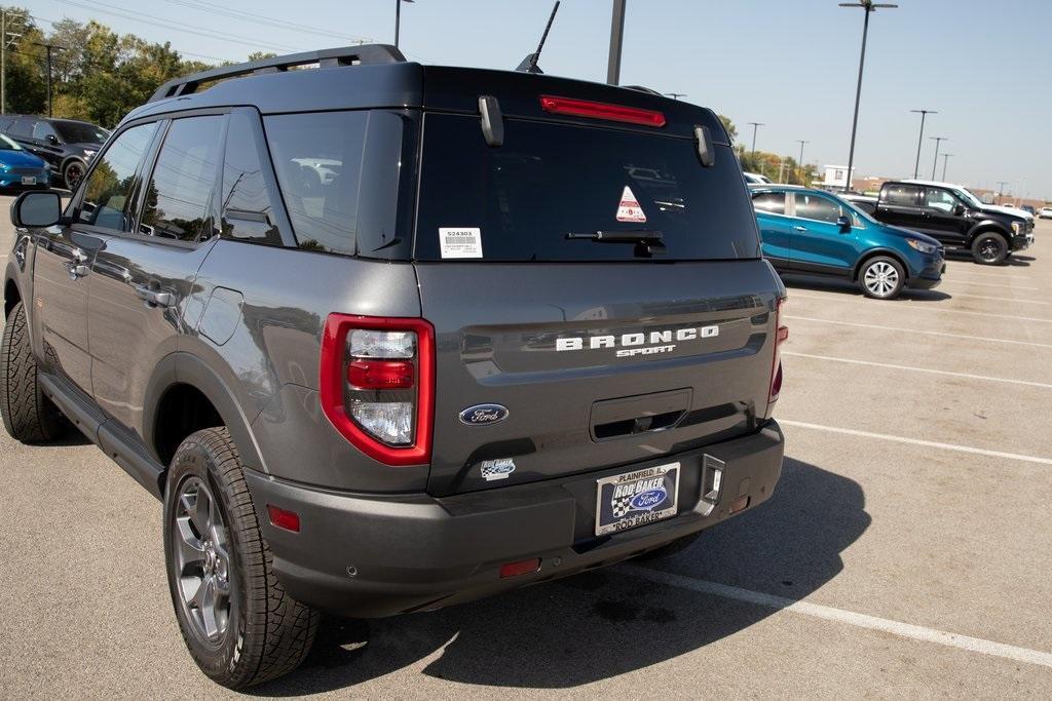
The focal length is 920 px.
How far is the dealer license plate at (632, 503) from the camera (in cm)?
290.6
